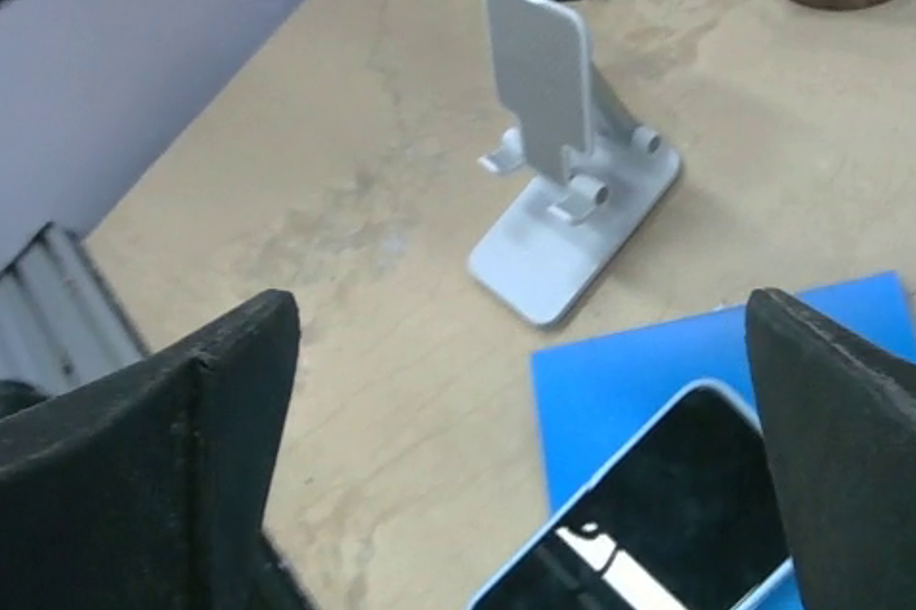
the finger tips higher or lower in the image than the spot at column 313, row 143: lower
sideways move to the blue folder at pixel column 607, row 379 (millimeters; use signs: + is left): -35
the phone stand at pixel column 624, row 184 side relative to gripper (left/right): right
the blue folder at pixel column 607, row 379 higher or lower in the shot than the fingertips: lower
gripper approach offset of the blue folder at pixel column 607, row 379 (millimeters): 90
